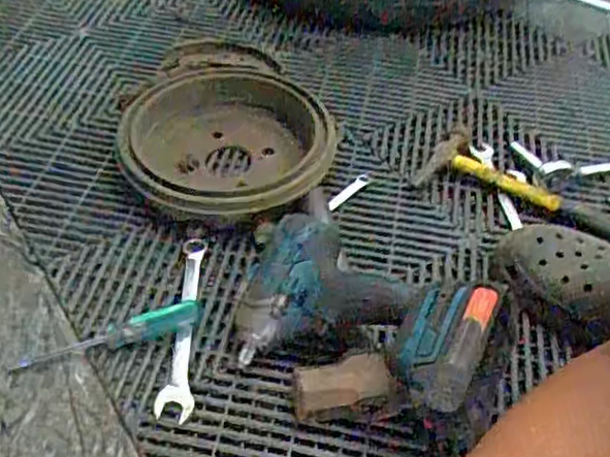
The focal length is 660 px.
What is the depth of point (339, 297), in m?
0.501
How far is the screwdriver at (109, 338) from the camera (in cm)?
61.5
